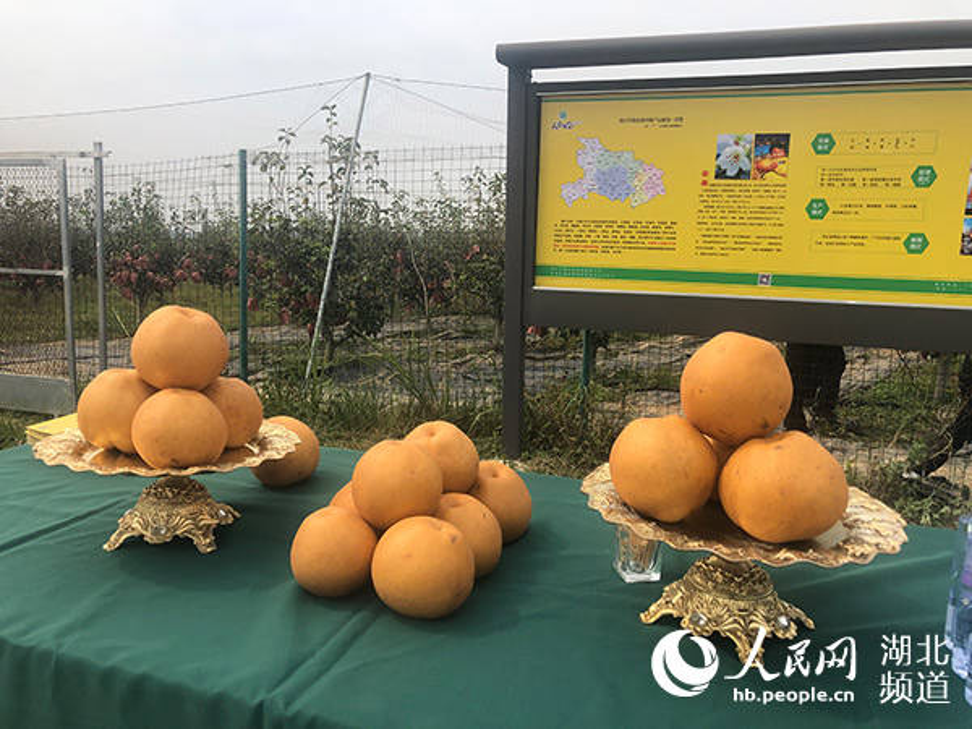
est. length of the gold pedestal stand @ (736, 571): 28cm
